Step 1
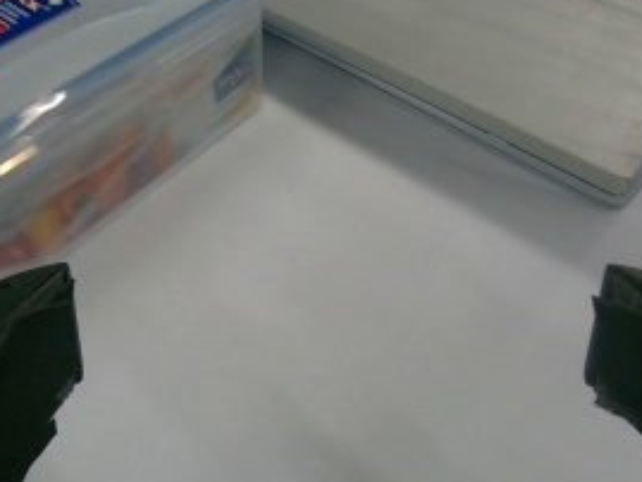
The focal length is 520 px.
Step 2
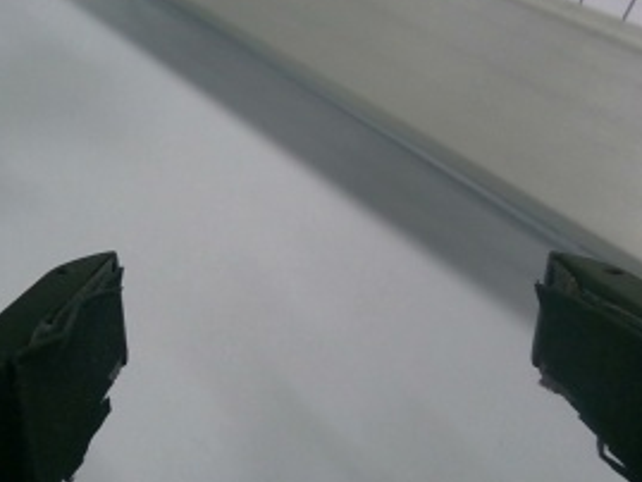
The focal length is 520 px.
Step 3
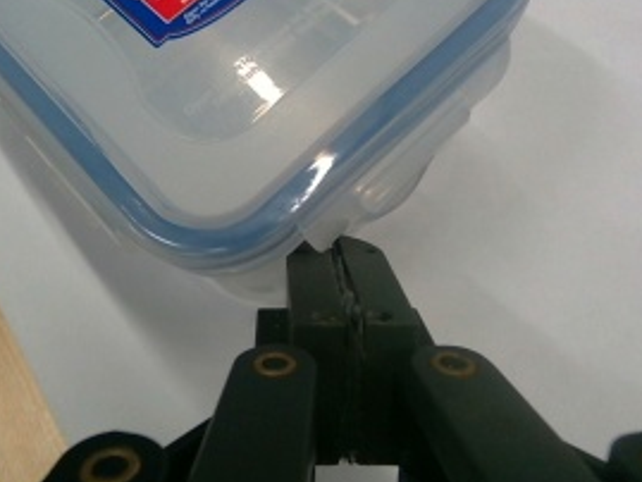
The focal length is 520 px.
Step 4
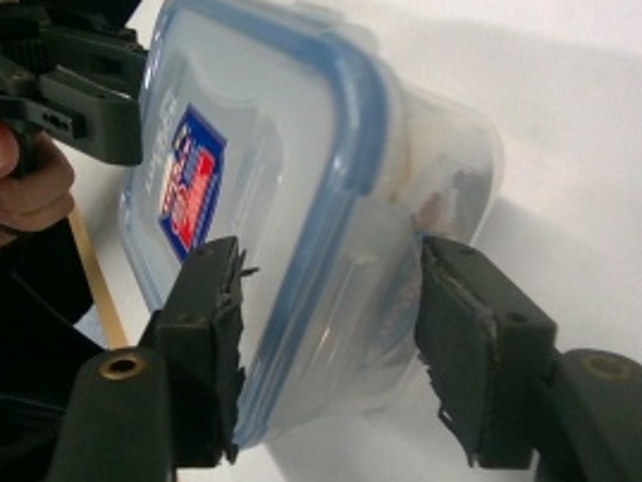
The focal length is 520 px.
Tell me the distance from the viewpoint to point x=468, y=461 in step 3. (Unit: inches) 2.2
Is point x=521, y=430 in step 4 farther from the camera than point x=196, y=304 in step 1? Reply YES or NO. NO
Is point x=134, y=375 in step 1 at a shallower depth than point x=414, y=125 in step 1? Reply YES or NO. YES
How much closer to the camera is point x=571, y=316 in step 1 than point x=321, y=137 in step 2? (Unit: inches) 2.5
